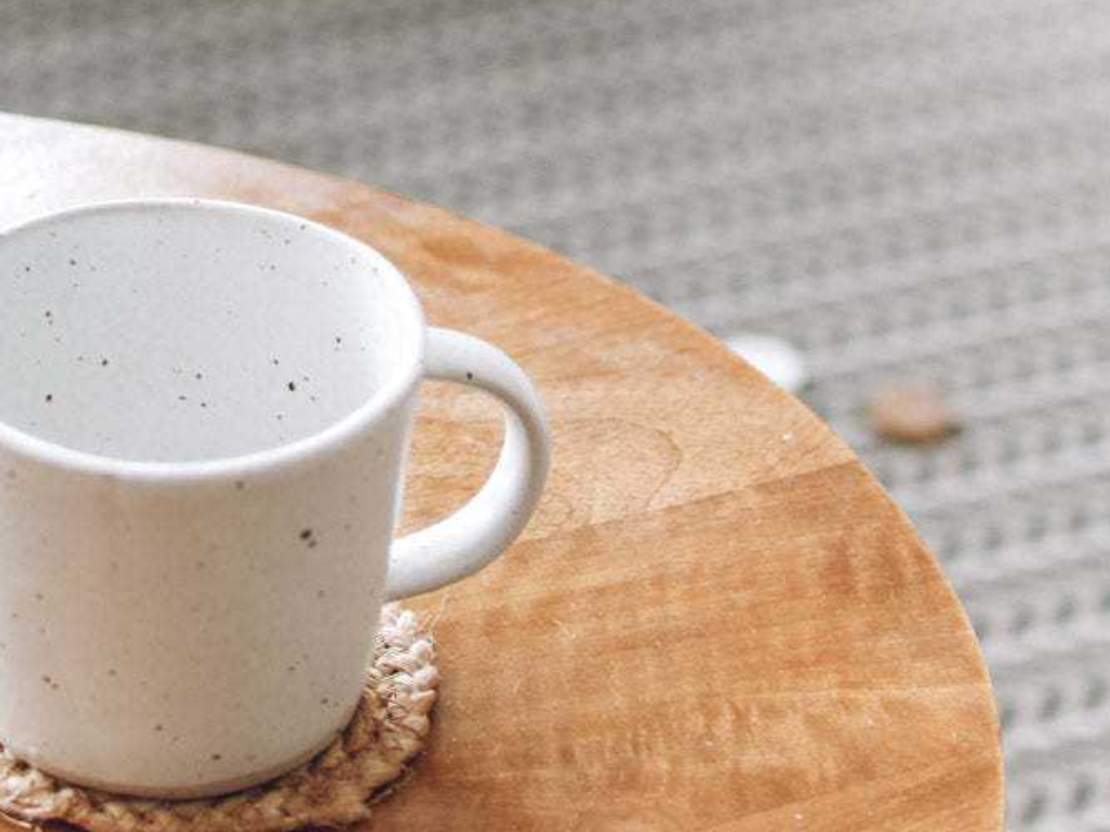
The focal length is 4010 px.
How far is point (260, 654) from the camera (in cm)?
77.4
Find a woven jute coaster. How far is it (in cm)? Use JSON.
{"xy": [235, 811], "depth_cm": 78.2}
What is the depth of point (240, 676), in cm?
77.4
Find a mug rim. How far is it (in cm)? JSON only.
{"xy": [167, 468], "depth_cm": 75.7}
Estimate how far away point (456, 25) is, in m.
1.598
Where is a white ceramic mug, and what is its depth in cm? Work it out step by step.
Position in the image: (190, 481)
Opposite edges: (125, 791), (250, 212)
Span in pixels = sqrt((250 - 125)^2 + (791 - 212)^2) = 592 px
Actual span ≈ 11.5 cm
Distance = focal length * actual span / span in pixels = 4010 * 11.5 / 592 = 77.9 cm
